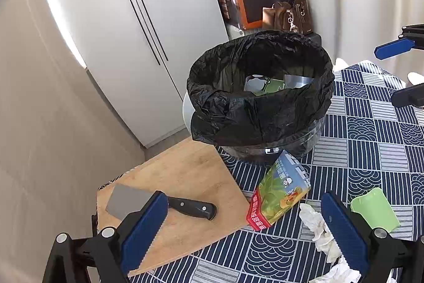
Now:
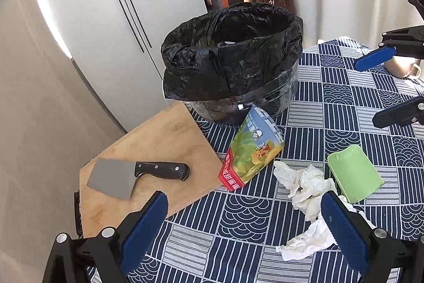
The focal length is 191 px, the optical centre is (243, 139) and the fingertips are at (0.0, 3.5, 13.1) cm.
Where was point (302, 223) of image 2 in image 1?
[323, 264]
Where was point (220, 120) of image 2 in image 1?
[246, 158]
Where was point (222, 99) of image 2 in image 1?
[254, 145]
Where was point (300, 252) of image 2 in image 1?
out of view
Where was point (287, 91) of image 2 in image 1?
[316, 132]
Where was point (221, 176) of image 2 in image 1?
[249, 219]
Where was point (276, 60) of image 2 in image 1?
[312, 110]
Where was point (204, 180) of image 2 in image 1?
[230, 217]
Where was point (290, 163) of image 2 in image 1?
[315, 204]
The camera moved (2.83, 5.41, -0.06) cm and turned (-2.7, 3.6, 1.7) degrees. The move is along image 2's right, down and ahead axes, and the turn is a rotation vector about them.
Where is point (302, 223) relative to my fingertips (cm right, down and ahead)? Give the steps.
In image 1: (323, 264)
Lens distortion: too large to triangulate
Depth ≈ 25.1 cm
Right of the camera ≈ 8.6 cm
Down from the camera ≈ 12.3 cm
From the fingertips = (right, down, depth) − fingertips = (8.6, 12.3, 25.1) − (0.0, 3.5, 13.1) = (8.6, 8.8, 12.0) cm
Would closing now pinch that exact spot? no
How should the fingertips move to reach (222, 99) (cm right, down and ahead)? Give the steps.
In image 1: (254, 145)
Lens distortion: small
Corrected for the turn = (254, 145) rotated by (2.7, -3.6, -1.7) degrees = (242, 136)
Parallax in y = 136 − 99 = 37 px
Pixels from centre = 136 − 139 = -3 px
Depth = (focal length × move down − pixels from centre × move ahead) / parallax = (191 × 5.41 − (-3) × (-0.06)) / 37 = (1033.31 − 0.18) / 37 = 1033.13 / 37 = 27.9 cm
Right of the camera = (x − centre x) × depth / focal length = (222 − 243) × 27.9 / 191 = -3.1 cm
Down from the camera = (y − centre y) × depth / focal length = (99 − 139) × 27.9 / 191 = -5.8 cm
From the fingertips = (right, down, depth) − fingertips = (-3.1, -5.8, 27.9) − (0.0, 3.5, 13.1) = (-3.1, -9.3, 14.8) cm
Would closing now pinch that exact spot? no
